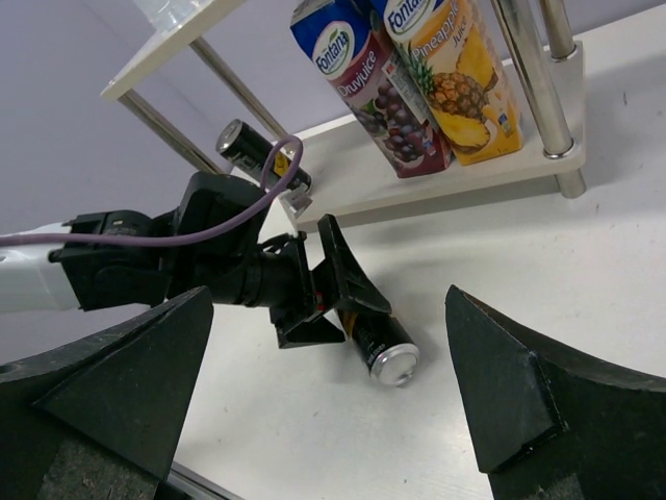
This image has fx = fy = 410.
Estimate depth: the point at <396, 53>.
[A] 0.867 meters
[B] 0.188 meters
[C] 0.404 meters
[D] 0.088 meters
C
What's the distance from my viewpoint to the point at <531, 205>?
[A] 0.098 meters
[B] 0.277 meters
[C] 0.165 meters
[D] 0.465 meters
D
Would you say the point at <634, 259> lies more than 0.9 meters from where the camera is?
[A] Yes
[B] No
B
If you stretched a string from the point at <637, 66> straight to the point at <634, 259>, how long would it be?
[A] 0.576 meters
[B] 0.132 meters
[C] 0.063 meters
[D] 0.275 meters
D
Please identify which of the point at <349, 469> and the point at <622, 347> is nearest the camera.
[A] the point at <622, 347>
[B] the point at <349, 469>
A
